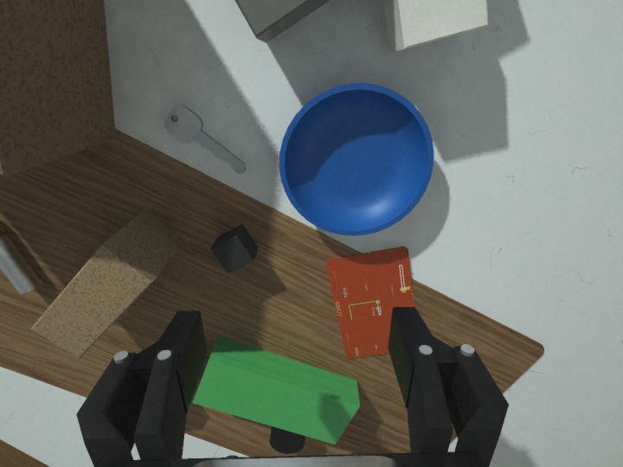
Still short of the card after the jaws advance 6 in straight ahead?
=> no
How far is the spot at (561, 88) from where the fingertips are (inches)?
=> roughly 7.5 in
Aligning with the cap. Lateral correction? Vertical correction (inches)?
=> left by 0.5 in, down by 6.4 in
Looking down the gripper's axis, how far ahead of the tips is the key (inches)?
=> roughly 3.4 in
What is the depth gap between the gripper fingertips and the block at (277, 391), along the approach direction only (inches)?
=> roughly 2.2 in
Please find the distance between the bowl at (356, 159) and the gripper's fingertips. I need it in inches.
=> roughly 4.1 in
